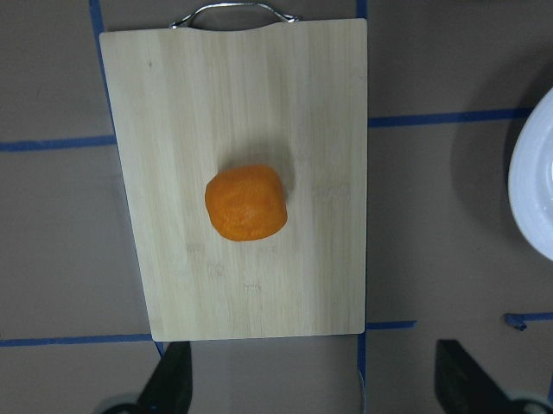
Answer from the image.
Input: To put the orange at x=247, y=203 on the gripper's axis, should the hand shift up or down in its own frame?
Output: The gripper should go up.
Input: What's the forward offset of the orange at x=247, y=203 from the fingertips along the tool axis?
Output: 7.4 in from the fingertips.
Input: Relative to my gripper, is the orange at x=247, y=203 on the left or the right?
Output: My answer: left.
